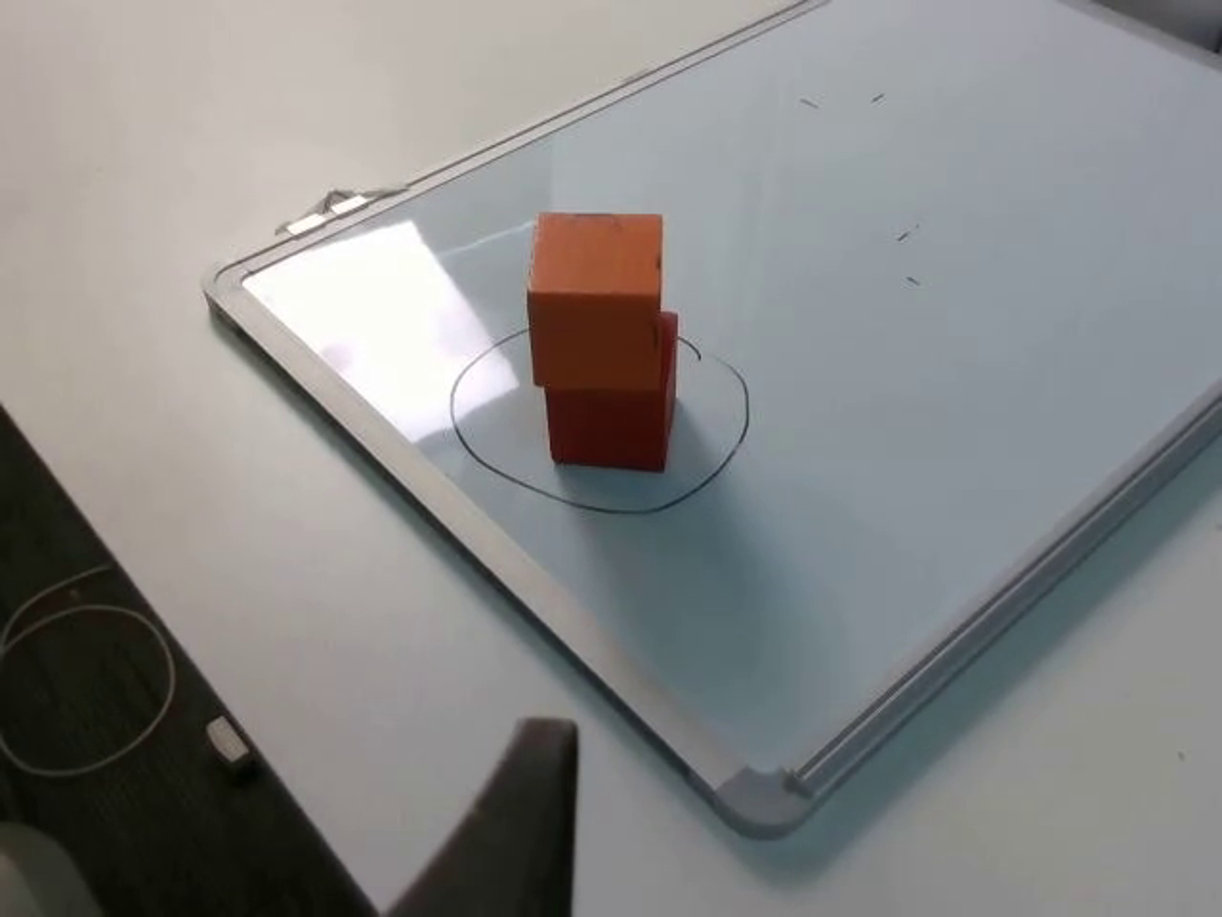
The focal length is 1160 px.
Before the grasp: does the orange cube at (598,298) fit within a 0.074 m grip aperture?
Yes.
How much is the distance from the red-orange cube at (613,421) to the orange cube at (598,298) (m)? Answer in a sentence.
The direct distance between the red-orange cube at (613,421) and the orange cube at (598,298) works out to 0.067 m.
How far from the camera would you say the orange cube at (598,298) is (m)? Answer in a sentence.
In camera coordinates, the orange cube at (598,298) has a depth of 0.431 m.
